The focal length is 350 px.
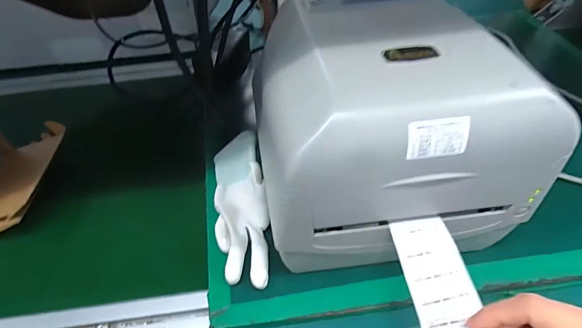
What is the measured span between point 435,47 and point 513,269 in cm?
22.9

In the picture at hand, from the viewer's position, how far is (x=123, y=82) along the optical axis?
468mm

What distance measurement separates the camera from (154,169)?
533 millimetres

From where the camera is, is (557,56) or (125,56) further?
(557,56)

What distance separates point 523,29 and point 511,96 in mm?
567

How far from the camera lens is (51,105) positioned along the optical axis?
16.48 inches

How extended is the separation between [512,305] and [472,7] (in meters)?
0.773

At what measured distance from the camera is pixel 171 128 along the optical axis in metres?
0.533

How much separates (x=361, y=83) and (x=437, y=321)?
0.172 meters

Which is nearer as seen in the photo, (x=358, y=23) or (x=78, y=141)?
(x=358, y=23)

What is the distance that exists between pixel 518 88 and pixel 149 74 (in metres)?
0.435

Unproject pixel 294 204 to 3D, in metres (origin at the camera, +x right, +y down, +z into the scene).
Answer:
(0.002, 0.030, 0.257)

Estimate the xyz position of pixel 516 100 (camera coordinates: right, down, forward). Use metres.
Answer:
(0.143, -0.040, 0.245)

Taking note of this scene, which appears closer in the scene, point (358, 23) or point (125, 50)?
point (358, 23)

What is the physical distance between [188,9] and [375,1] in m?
0.343

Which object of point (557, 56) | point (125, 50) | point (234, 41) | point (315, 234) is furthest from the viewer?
point (557, 56)

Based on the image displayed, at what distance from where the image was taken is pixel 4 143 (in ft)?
1.396

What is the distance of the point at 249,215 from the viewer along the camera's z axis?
14.80 inches

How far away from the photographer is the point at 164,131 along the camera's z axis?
0.525 meters

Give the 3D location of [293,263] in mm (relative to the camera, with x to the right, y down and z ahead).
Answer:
(1, 92, 325)

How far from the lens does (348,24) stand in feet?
0.947

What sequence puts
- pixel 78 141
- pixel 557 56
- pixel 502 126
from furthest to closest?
1. pixel 557 56
2. pixel 78 141
3. pixel 502 126

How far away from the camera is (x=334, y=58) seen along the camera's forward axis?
0.866ft
